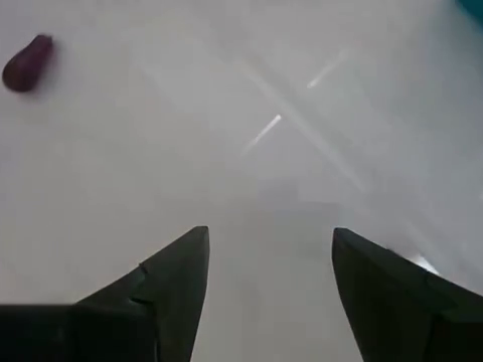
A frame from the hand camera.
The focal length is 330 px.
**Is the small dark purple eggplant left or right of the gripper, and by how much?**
left: 20.4 centimetres

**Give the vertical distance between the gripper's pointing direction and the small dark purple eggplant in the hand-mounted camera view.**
up: 5.2 centimetres

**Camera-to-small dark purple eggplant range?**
28.8 centimetres

